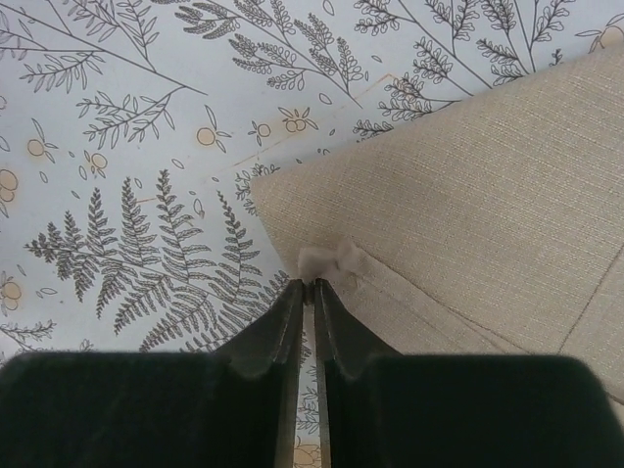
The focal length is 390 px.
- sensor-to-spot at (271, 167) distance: 177 millimetres.
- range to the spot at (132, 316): 201 millimetres.
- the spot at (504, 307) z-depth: 175 millimetres.
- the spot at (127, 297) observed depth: 199 millimetres.
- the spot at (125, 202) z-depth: 189 millimetres.
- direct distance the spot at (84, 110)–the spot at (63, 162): 28 millimetres.
